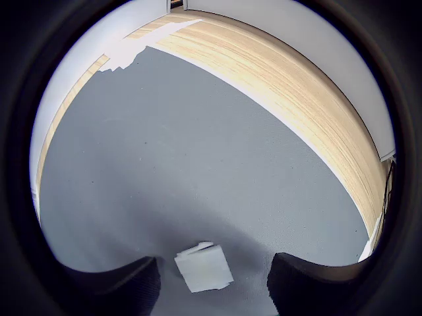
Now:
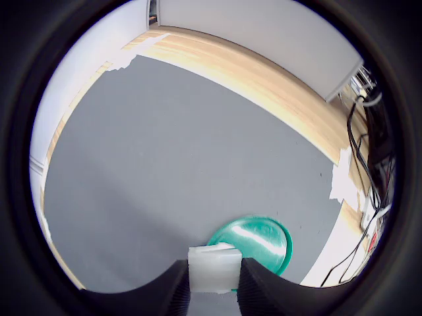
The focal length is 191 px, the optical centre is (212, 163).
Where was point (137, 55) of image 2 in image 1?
[147, 47]
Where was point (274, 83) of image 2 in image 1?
[352, 136]
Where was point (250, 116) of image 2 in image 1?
[328, 202]
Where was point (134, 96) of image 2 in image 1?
[135, 134]
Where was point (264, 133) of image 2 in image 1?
[335, 226]
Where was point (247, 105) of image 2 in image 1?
[328, 180]
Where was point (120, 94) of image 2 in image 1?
[111, 123]
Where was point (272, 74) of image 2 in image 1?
[349, 120]
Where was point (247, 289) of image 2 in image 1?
on the gripper
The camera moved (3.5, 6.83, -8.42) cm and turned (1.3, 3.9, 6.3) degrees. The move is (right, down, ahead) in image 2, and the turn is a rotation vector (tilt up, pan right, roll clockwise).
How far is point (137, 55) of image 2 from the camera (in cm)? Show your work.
Match in image 1: (147, 47)
Lens distortion: too large to triangulate
Depth by eye ≈ 20.6 cm
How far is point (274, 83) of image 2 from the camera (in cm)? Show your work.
Match in image 1: (352, 136)
Lens distortion: too large to triangulate
Depth by eye ≈ 20.4 cm
